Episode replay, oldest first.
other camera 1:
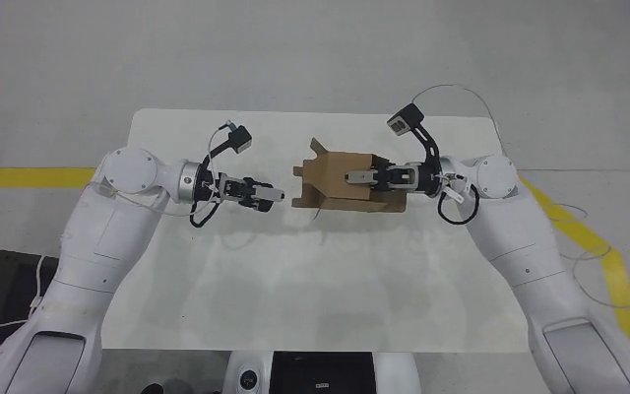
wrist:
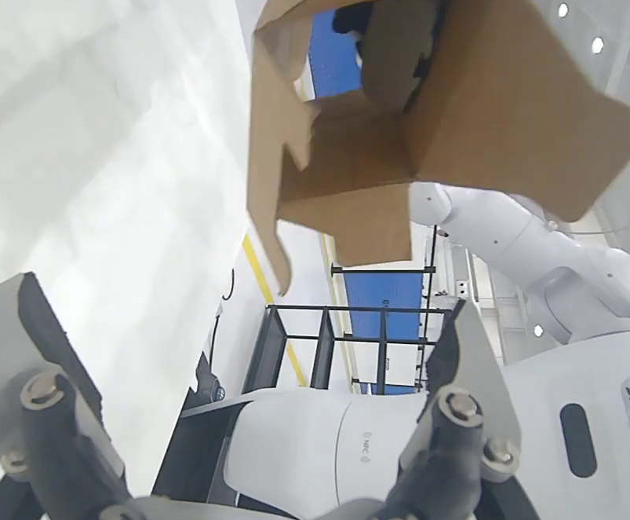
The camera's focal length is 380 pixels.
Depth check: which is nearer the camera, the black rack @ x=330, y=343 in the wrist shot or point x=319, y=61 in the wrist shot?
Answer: the black rack @ x=330, y=343 in the wrist shot
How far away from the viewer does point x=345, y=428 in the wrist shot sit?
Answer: 0.50m
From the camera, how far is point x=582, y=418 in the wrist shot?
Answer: 0.37m
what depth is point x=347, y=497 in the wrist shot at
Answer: 0.45m
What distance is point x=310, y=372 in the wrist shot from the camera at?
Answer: 3.16m
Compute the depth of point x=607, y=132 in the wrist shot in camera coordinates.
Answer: 0.13m
